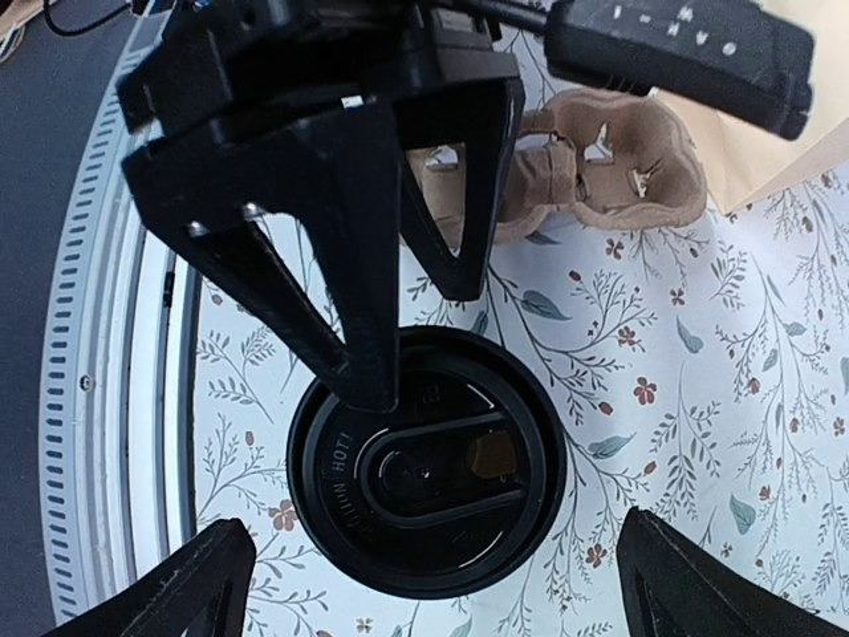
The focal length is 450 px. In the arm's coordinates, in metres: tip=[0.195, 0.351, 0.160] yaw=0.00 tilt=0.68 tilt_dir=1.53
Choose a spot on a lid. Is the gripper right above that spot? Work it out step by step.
Lid: at (429, 498)
Going straight down, the gripper lands at: (429, 522)
Error right in the picture: about 0.000 m
Error up in the picture: about 0.006 m
Picture right, in the arm's axes = (cos(yaw), sin(yaw)) = (cos(0.00), sin(0.00)) = (1.000, 0.000)
Picture up, in the arm's axes = (-sin(yaw), cos(yaw)) = (0.000, 1.000)
Move = error right * picture right + error up * picture up = 0.000 * (1.000, 0.000) + 0.006 * (0.000, 1.000) = (0.000, 0.006) m
New position = tip + move = (0.195, 0.351) + (0.000, 0.006) = (0.195, 0.357) m
Length of the move = sqrt(0.000^2 + 0.006^2) = 0.006 m
Lined up (within 0.02 m)? 0.006 < 0.02, so yes
